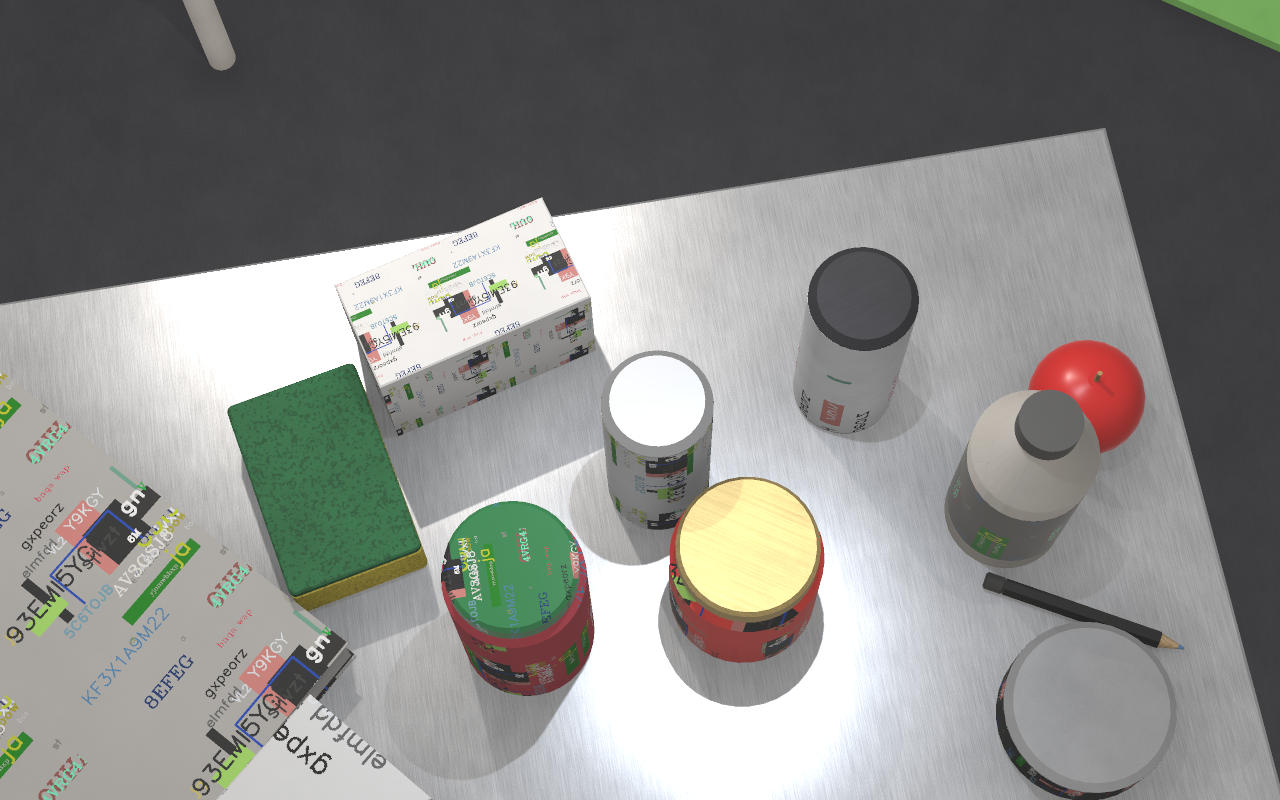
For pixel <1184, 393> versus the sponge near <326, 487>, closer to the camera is the sponge near <326, 487>.
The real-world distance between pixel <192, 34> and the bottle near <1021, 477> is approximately 55.9 inches.
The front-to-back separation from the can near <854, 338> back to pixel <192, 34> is 46.9 inches.
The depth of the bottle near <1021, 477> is 39.4 inches.
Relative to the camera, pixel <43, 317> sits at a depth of 45.7 inches.
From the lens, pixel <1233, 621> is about 43.2 inches away.
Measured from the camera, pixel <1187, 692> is 42.8 inches away.
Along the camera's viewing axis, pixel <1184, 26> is 86.2 inches out.
